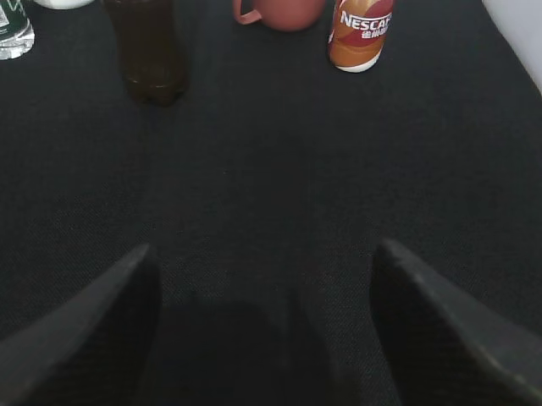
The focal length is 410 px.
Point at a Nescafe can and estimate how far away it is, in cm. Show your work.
Location: (362, 34)
Edge pixels: (331, 29), (385, 39)
Size in pixels = √((385 - 331)² + (39 - 29)²) = 55 px
True size ≈ 4.9 cm
Depth = focal length · true size / size in pixels = 410 · 4.9 / 55 = 36.5 cm
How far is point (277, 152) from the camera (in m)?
0.324
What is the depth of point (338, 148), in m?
0.329
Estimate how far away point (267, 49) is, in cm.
39.7
